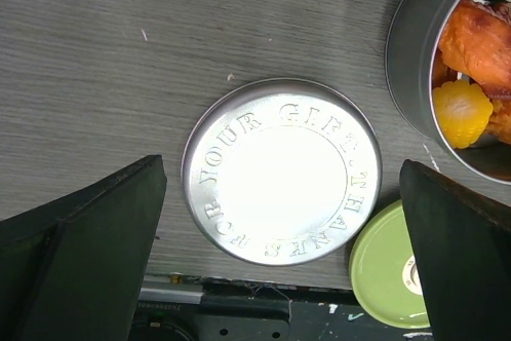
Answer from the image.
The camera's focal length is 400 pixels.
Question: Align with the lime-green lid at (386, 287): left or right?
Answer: right

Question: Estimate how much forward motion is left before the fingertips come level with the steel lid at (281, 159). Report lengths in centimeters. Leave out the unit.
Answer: 6.2

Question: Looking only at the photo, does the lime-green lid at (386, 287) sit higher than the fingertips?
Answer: no

